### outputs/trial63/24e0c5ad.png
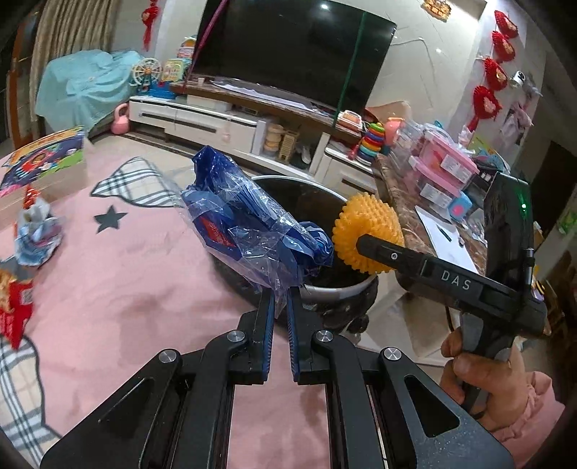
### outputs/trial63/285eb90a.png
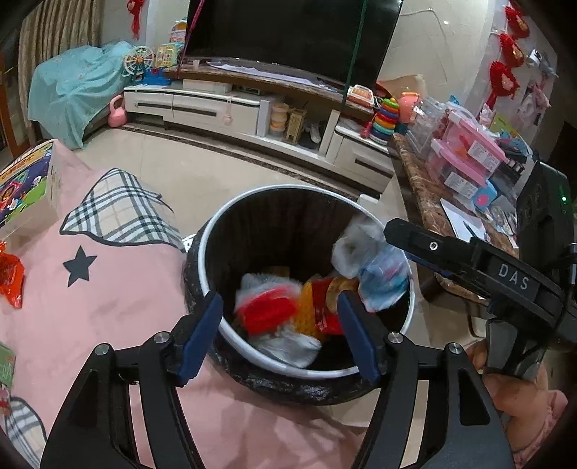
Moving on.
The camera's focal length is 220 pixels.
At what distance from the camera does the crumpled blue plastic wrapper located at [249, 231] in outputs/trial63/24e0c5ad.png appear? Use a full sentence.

The crumpled blue plastic wrapper located at [249, 231] in outputs/trial63/24e0c5ad.png sits 115 mm from the camera.

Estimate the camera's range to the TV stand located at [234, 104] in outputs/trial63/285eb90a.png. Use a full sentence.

The distance from the camera to the TV stand located at [234, 104] in outputs/trial63/285eb90a.png is 1028 mm.

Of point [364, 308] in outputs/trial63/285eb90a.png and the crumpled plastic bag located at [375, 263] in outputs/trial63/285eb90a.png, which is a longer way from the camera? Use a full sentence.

Depth comparison of point [364, 308] in outputs/trial63/285eb90a.png and the crumpled plastic bag located at [375, 263] in outputs/trial63/285eb90a.png: the farther is the crumpled plastic bag located at [375, 263] in outputs/trial63/285eb90a.png.

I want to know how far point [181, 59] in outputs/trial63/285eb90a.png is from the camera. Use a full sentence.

Along the camera's viewing axis, point [181, 59] in outputs/trial63/285eb90a.png is 965 mm out.

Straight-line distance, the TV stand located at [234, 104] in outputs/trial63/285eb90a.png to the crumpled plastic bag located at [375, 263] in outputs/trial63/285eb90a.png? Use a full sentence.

Measured point to point, the TV stand located at [234, 104] in outputs/trial63/285eb90a.png and the crumpled plastic bag located at [375, 263] in outputs/trial63/285eb90a.png are 1164 mm apart.

